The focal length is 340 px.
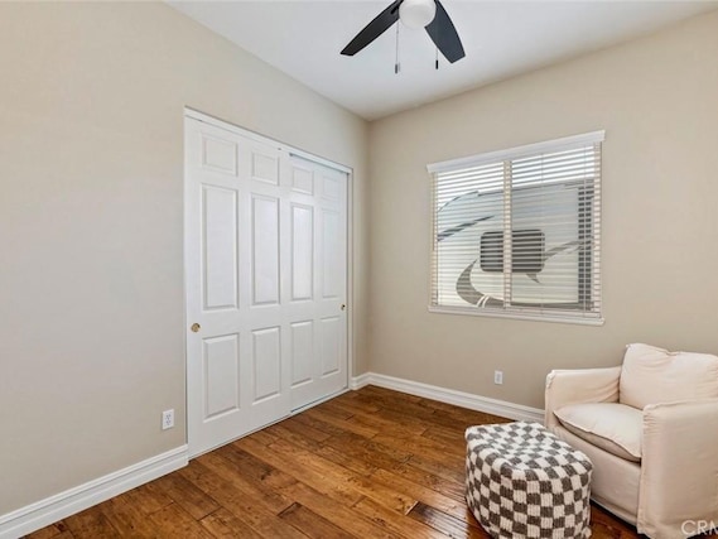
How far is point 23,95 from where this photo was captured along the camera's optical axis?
1.73 m

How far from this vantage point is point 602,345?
2.50m

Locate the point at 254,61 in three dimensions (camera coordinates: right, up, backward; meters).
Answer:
(-0.83, 1.66, -2.73)

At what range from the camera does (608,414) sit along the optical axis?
1870 mm

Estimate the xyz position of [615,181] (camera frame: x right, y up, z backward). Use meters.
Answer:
(1.92, 0.66, -2.44)

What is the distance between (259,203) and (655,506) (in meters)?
3.03

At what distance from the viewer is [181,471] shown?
224cm

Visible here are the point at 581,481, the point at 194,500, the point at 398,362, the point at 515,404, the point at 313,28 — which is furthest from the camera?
the point at 398,362

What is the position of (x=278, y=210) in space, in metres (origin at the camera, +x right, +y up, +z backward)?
(-0.69, 0.51, -2.96)

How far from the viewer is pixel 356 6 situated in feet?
7.13

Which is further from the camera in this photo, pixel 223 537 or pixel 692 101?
pixel 692 101

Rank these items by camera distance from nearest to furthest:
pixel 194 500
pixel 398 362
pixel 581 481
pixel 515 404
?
pixel 581 481 < pixel 194 500 < pixel 515 404 < pixel 398 362

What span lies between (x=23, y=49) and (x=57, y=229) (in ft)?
2.86

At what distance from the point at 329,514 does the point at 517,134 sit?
3106mm

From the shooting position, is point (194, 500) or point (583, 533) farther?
point (194, 500)

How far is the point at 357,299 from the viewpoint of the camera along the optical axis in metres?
3.77

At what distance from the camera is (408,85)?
3074 millimetres

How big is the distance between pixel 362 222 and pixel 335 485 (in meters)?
2.56

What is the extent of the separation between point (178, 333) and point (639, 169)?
3.42 meters

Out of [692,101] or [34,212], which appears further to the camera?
[692,101]

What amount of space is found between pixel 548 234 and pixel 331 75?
7.54ft

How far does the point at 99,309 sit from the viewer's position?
196 cm

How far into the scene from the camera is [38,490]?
1.77 m
